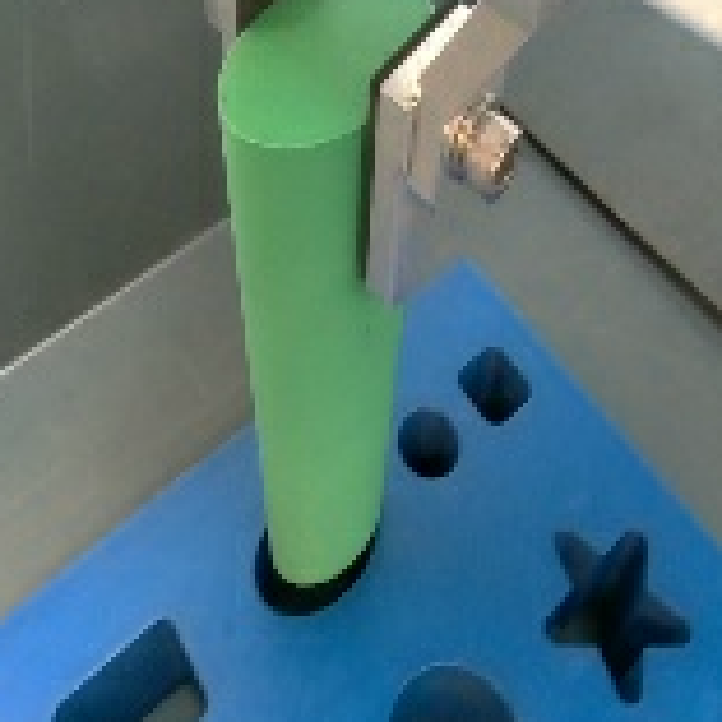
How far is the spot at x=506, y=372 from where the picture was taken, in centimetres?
29.2
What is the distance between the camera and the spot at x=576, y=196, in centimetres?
40.3
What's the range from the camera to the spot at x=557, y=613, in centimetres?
25.3
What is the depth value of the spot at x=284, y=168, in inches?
4.6
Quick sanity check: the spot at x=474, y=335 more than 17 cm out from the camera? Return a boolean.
true
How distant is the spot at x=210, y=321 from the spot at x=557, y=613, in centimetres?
19.0
